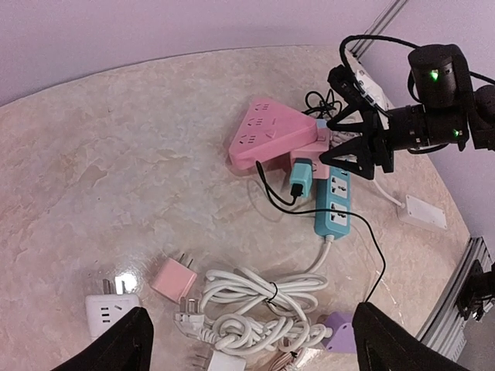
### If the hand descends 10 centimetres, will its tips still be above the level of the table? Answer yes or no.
yes

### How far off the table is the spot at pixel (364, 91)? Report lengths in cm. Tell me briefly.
It's 19.7 centimetres up.

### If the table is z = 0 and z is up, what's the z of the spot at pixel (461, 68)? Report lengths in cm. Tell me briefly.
Its height is 30.0 centimetres.

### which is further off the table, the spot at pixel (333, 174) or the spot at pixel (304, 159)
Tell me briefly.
It's the spot at pixel (304, 159).

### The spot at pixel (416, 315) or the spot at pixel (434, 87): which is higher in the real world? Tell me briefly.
It's the spot at pixel (434, 87).

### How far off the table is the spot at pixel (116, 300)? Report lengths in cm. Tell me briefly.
Its height is 5.6 centimetres.

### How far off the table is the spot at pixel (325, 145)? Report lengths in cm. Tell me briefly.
It's 8.4 centimetres up.

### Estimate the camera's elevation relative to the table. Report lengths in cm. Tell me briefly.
It's 34.6 centimetres up.

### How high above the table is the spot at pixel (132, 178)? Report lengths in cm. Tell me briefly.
Its height is 0.0 centimetres.

